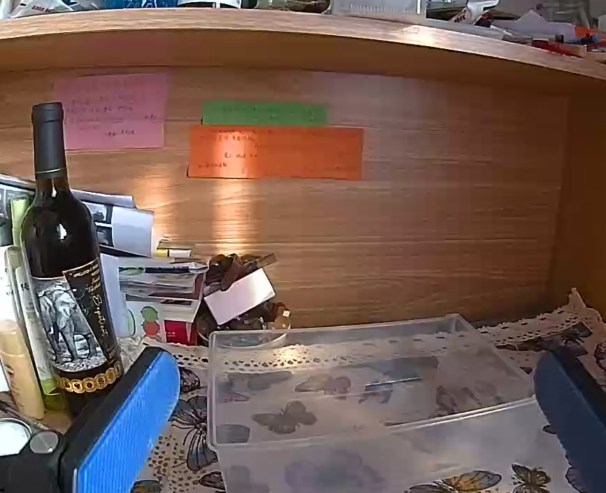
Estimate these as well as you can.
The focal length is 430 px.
Operator: Measure the spot at (106, 350) to the spot at (183, 252), straight line. I need it in millimeters.
Robot: 150 mm
Operator: What is the distance between the camera and the spot at (360, 305)? I need it in millimeters.
Robot: 562 mm
Operator: What is the depth value of the spot at (555, 204)? I need it in millimeters.
Robot: 564 mm
Operator: How far is the spot at (183, 252) from where the picture was taken? I need it in millimeters.
Robot: 458 mm
Operator: What's the depth of the spot at (418, 10) in this frame? I need it in millimeters.
Robot: 245 mm
Operator: How much is the distance from the spot at (471, 17) to the spot at (555, 204)? I need it in millimeters.
Robot: 403 mm
